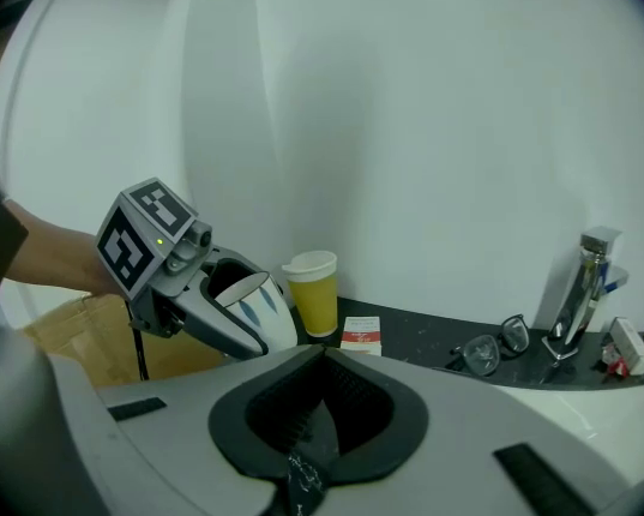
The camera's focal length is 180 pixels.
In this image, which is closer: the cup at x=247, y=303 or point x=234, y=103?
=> The cup at x=247, y=303
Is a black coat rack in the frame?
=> No
